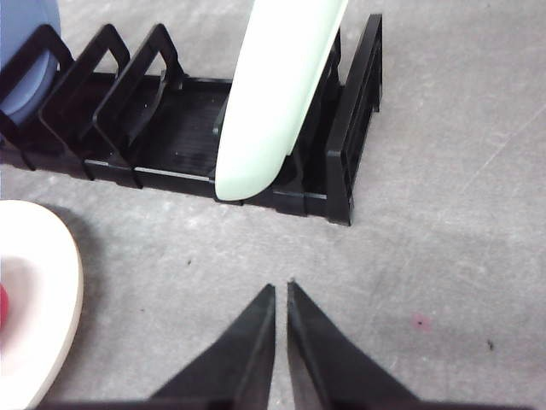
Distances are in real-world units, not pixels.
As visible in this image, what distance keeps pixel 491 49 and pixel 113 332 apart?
14.38 inches

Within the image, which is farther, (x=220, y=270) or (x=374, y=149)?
(x=374, y=149)

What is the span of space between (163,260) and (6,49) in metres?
0.23

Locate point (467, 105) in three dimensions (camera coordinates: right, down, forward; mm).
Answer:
(143, -76, 298)

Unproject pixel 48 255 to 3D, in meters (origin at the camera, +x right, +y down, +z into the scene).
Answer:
(-0.183, 0.041, 0.307)

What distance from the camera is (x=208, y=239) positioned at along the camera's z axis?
28.5 cm

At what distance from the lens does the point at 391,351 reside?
0.723ft

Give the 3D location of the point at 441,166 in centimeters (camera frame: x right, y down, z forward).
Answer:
(11.4, -2.6, 27.5)

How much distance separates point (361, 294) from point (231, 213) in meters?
0.11

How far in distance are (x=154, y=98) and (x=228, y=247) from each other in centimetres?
15.4

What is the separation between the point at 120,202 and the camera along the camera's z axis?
322 millimetres

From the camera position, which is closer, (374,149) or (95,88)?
(374,149)

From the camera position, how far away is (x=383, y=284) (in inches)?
9.48

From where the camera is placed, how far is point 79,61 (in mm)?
303

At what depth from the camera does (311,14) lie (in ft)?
0.47

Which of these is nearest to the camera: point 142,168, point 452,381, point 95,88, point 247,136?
point 247,136

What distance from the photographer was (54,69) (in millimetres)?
381

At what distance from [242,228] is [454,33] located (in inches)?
9.93

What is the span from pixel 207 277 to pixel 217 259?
1.4 cm

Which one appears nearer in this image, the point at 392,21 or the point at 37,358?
the point at 37,358

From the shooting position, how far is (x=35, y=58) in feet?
1.13

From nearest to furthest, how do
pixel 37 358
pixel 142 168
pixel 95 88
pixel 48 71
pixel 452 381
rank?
pixel 452 381, pixel 37 358, pixel 142 168, pixel 95 88, pixel 48 71

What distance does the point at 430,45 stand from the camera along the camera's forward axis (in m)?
0.34
